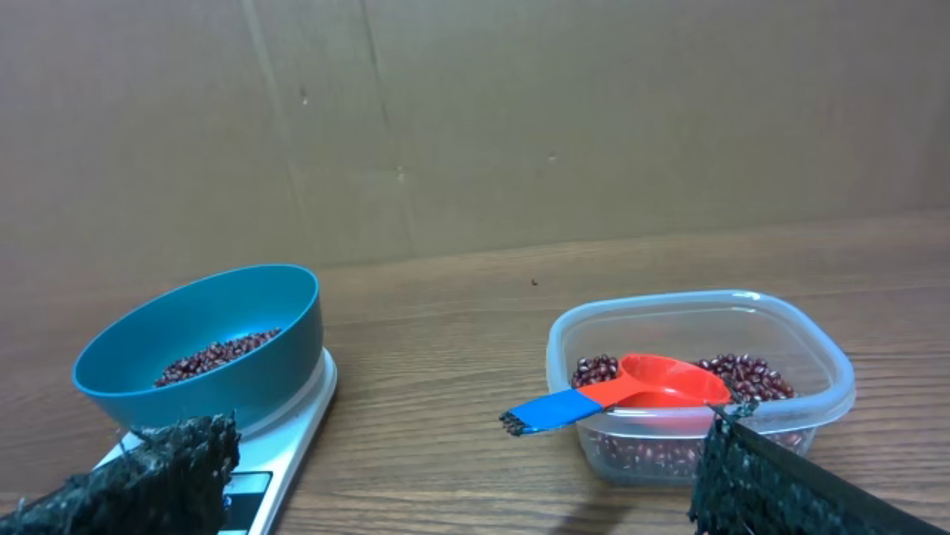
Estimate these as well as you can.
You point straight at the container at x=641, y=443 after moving 9.1 cm right and 12.2 cm down.
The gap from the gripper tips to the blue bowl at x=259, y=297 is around 38.2 cm.
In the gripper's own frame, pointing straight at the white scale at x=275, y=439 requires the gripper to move down.
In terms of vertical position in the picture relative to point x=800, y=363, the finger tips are further down.
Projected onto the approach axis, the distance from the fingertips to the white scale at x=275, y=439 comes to 18.5 cm.
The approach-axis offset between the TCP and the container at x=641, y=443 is 12.3 cm.
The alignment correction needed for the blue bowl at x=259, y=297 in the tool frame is 19.1 cm left and 13.2 cm down.
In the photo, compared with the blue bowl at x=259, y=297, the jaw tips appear lower.
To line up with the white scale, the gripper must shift left.
